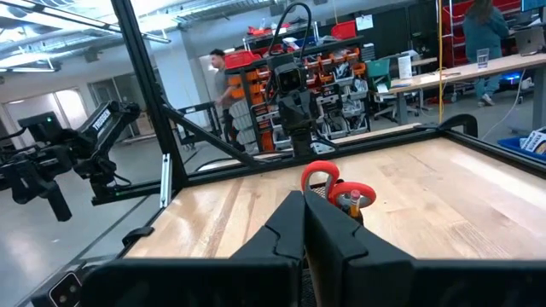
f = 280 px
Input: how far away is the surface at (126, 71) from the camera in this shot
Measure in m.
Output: Approximately 4.554 m.
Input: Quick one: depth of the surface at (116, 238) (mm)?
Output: Approximately 2351 mm.
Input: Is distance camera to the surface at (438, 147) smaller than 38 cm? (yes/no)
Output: No.
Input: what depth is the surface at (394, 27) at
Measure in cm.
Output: Approximately 381.5 cm.
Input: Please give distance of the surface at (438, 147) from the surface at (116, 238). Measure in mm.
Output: Approximately 2542 mm.
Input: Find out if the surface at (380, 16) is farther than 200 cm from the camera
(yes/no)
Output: Yes.
